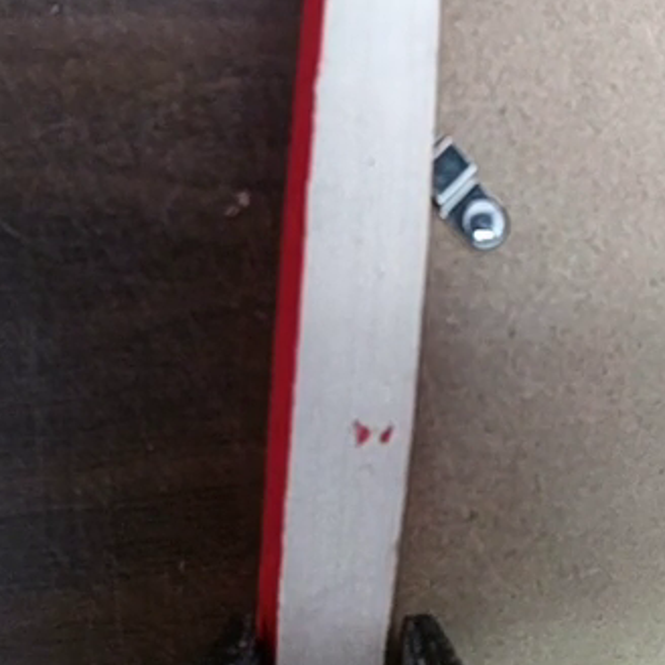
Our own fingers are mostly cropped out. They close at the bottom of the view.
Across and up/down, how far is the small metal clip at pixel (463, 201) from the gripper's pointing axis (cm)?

1.8cm to the right, then 6.0cm up

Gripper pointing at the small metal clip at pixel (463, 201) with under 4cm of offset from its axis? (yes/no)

no

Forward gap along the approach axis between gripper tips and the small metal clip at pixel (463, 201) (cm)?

2.8cm

